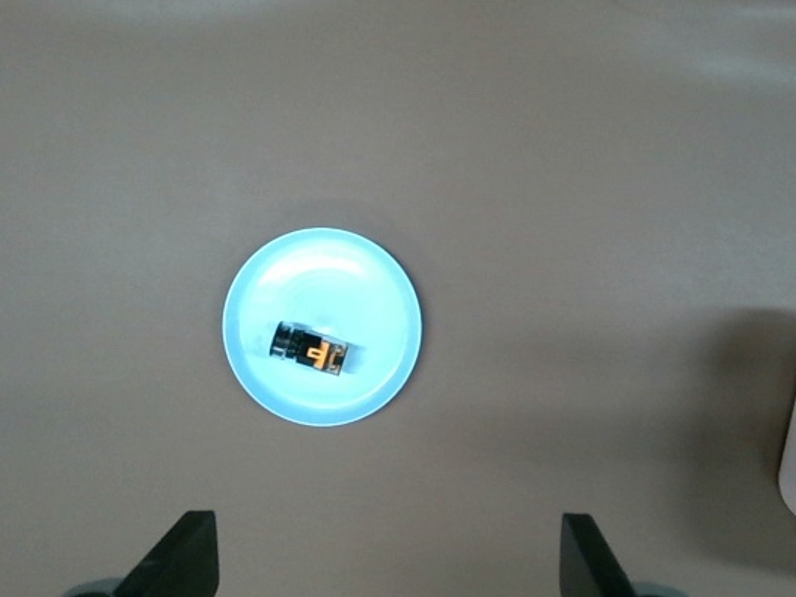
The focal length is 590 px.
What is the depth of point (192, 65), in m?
0.552
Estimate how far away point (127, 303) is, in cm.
56.4
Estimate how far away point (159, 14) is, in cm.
54.9
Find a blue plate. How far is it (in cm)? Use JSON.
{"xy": [327, 281], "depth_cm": 55.8}
